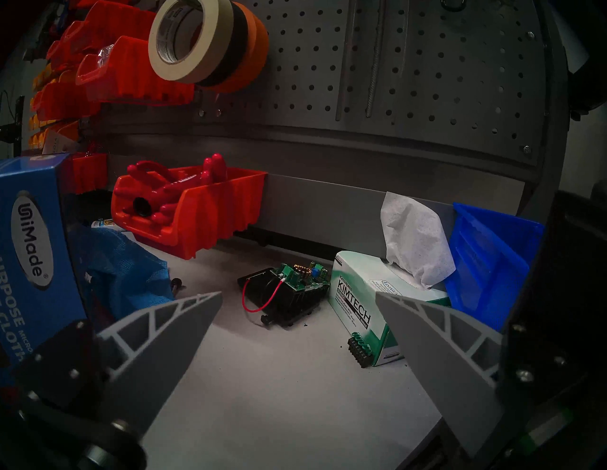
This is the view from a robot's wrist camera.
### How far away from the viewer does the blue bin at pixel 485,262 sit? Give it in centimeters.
About 15.0 centimeters.

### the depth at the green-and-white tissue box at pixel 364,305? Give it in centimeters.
Its depth is about 23.6 centimeters.

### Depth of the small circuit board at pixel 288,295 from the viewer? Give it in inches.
About 10.0 inches from the camera.

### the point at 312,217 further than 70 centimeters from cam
No.

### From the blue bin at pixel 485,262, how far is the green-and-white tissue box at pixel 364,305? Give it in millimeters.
It comes to 121 millimeters.

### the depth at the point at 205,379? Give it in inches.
I'd estimate 7.4 inches.

